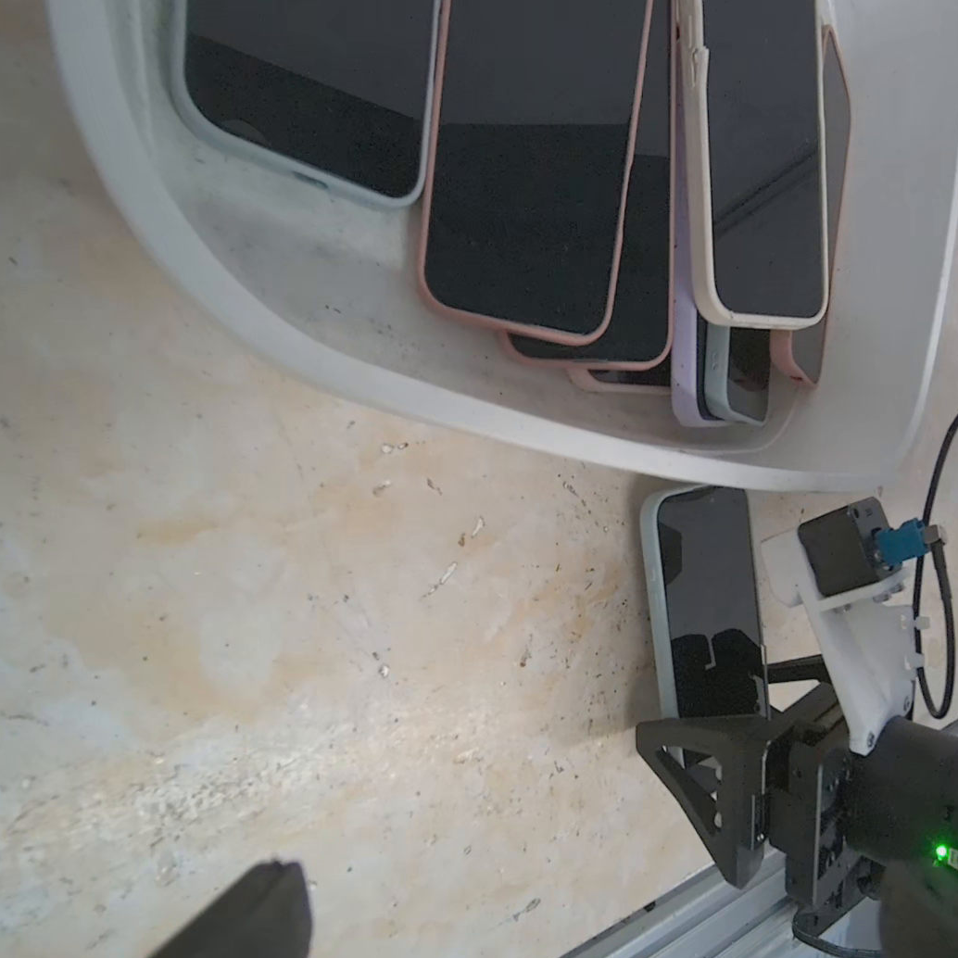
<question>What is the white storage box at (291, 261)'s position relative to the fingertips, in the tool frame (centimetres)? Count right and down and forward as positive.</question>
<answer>-9.1, -6.9, +15.4</answer>
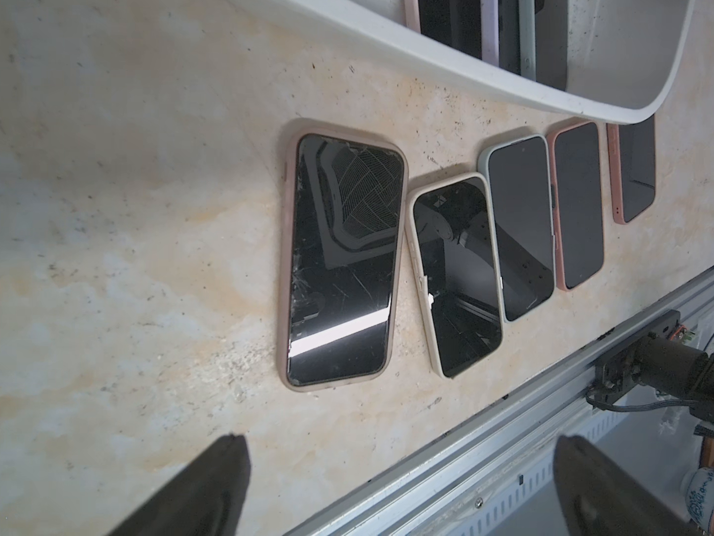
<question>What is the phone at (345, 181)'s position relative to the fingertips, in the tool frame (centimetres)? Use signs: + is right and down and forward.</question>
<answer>-2.7, -3.3, +14.1</answer>
